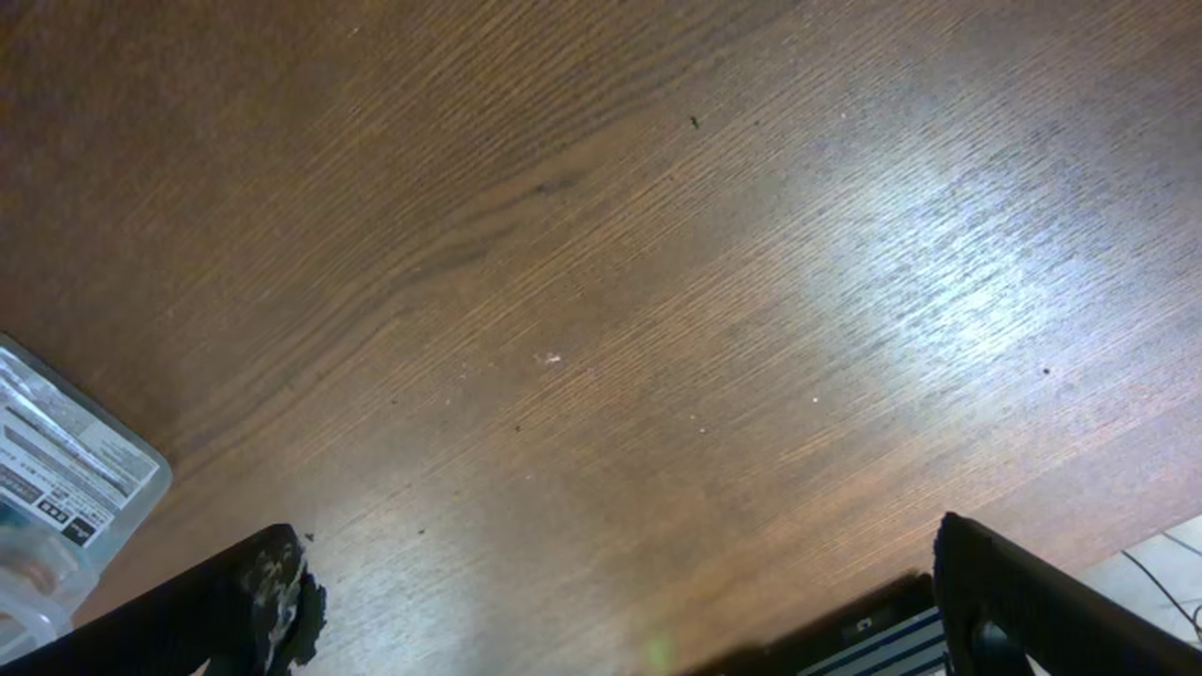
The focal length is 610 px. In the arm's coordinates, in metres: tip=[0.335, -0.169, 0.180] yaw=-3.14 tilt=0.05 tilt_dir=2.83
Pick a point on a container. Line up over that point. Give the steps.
Container: at (85, 476)
Where the gripper would land: (578, 230)
Gap right in the image ≈ -0.221 m
Gap up in the image ≈ -0.100 m
Image right, in the arm's axes = (cos(yaw), sin(yaw)) = (cos(-3.14), sin(-3.14)) = (-1.000, -0.002)
Image up, in the arm's axes = (-sin(yaw), cos(yaw)) = (0.002, -1.000)
Move = gap right * image right + gap up * image up = -0.221 * (-1.000, -0.002) + (-0.100) * (0.002, -1.000) = (0.221, 0.100) m
New position = tip + move = (0.335, -0.169) + (0.221, 0.100) = (0.556, -0.069) m
Length of the move = sqrt(0.221^2 + 0.100^2) = 0.243 m
Lined up before moving (within 0.02 m)? 0.243 >= 0.02, so no
